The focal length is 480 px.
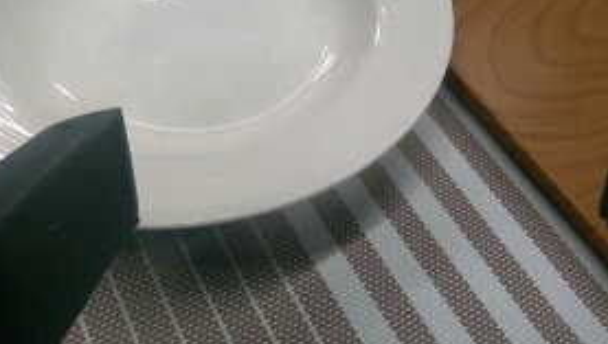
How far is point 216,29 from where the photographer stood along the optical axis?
215mm

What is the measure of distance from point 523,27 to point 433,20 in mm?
74

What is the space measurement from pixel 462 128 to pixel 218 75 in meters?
0.107

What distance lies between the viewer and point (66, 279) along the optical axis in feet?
0.237

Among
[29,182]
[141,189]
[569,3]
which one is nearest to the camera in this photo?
[29,182]

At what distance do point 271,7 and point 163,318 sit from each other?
14.3cm

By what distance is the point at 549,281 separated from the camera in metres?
0.172

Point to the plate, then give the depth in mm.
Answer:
[170,27], 214 mm

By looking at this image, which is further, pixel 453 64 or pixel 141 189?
pixel 453 64

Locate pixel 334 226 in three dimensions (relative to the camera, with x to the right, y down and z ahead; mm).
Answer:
(12, 21, 179)

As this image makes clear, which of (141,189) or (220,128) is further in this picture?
(220,128)

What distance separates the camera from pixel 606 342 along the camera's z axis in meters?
0.162

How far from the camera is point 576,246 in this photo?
0.590ft

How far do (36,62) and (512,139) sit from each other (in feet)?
0.638

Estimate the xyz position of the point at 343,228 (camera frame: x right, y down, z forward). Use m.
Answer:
(0.015, 0.021, 0.179)

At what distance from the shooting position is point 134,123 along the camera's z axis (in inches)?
7.47

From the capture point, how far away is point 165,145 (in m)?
0.182

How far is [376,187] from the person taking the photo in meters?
0.189
